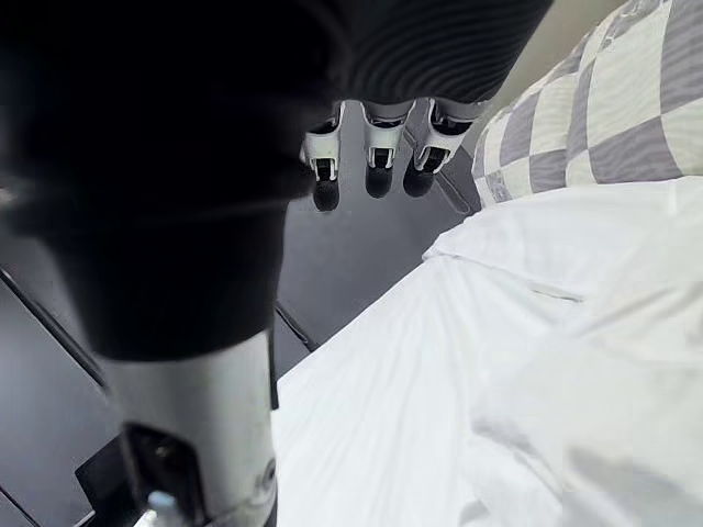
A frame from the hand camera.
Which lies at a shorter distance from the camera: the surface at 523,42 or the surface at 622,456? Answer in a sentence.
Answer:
Looking at the surface at 523,42 and the surface at 622,456, the camera sits closer to the surface at 523,42.
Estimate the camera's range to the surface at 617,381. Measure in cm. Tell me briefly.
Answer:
The surface at 617,381 is at a depth of 19.2cm.
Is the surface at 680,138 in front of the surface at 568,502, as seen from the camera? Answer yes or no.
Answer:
no
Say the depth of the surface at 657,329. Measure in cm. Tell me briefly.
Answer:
Measured from the camera, the surface at 657,329 is 20.6cm away.
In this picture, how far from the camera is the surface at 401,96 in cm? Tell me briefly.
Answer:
The surface at 401,96 appears at a camera distance of 8.6cm.
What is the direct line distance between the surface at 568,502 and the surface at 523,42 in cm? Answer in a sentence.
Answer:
Going straight from the surface at 568,502 to the surface at 523,42 covers 20.0cm.
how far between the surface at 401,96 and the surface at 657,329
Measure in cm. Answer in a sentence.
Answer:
The Euclidean distance from the surface at 401,96 to the surface at 657,329 measures 23.3cm.
